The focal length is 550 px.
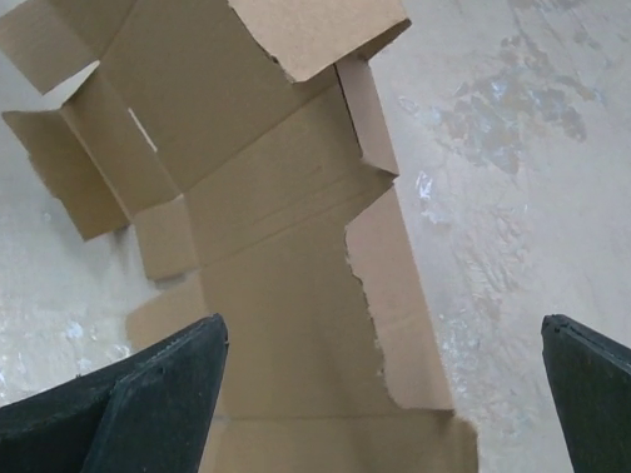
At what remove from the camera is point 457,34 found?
493 millimetres

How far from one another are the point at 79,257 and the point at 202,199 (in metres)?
0.110

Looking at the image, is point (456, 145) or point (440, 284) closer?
point (440, 284)

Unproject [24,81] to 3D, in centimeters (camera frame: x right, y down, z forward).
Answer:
(-21.1, -11.4, 42.4)

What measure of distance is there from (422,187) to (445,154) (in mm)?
39

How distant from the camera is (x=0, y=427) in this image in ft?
0.261

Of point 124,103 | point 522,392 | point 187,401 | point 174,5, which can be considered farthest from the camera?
point 522,392

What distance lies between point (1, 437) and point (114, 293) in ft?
0.990

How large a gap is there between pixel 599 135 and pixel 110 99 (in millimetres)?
393

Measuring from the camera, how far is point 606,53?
1.659 feet

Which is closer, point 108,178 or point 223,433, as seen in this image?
point 223,433

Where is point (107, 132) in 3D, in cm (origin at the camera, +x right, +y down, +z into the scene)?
(-12.5, -6.4, 34.9)

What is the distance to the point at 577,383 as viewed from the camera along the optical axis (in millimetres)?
116

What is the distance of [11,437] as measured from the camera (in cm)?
7.3

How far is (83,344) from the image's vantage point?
0.346m

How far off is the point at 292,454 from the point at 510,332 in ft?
0.607

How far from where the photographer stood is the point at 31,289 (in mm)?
359

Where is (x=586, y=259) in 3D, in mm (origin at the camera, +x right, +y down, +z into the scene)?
(211, 18, 400)

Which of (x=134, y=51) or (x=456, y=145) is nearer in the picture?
(x=134, y=51)

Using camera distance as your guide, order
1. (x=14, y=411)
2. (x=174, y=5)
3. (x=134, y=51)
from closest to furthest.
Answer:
(x=14, y=411)
(x=174, y=5)
(x=134, y=51)

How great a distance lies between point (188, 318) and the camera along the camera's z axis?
328mm

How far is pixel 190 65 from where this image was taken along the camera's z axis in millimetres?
273

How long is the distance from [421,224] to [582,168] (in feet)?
0.532
